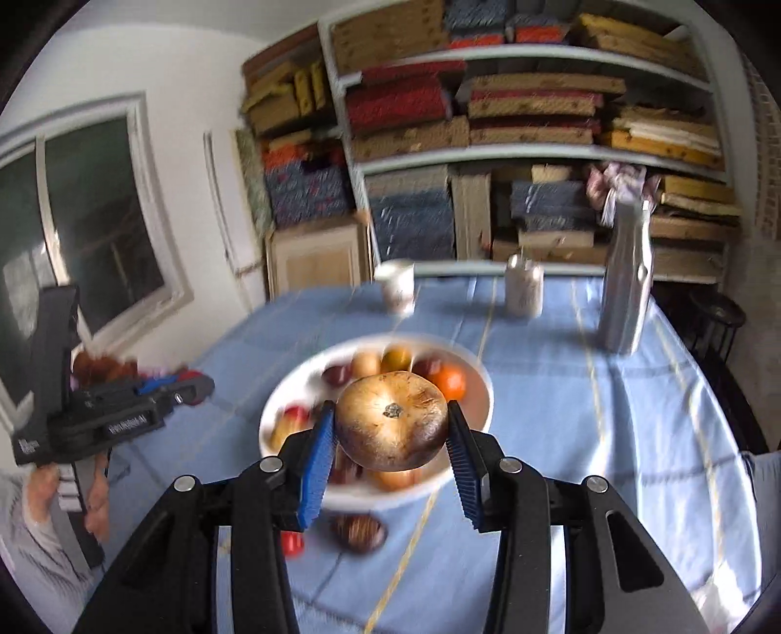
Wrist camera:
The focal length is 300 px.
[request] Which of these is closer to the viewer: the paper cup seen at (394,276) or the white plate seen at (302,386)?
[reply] white plate
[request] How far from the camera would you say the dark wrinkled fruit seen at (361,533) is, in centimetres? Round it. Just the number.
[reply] 20
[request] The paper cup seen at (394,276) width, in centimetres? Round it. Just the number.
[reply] 6
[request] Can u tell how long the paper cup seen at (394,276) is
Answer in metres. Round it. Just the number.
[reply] 0.10
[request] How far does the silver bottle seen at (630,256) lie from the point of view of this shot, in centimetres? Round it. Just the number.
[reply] 28
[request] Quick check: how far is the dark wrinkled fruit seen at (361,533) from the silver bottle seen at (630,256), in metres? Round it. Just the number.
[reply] 0.41
